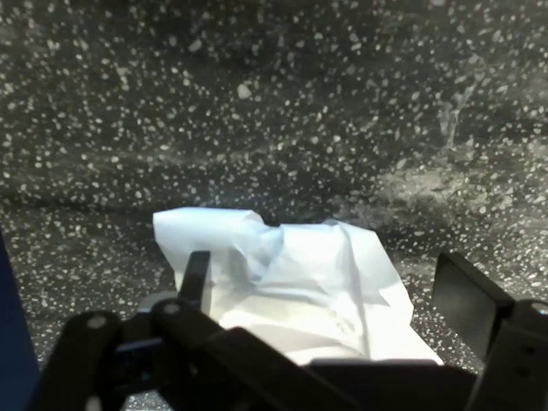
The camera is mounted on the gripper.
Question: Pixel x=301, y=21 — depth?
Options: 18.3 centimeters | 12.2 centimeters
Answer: 12.2 centimeters

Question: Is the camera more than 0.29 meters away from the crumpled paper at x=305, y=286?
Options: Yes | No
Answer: No

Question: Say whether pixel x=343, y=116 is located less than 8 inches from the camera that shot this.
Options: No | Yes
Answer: Yes

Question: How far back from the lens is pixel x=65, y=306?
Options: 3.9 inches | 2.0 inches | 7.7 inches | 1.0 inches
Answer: 7.7 inches

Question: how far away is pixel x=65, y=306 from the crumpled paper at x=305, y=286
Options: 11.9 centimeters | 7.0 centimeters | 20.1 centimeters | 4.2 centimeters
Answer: 11.9 centimeters

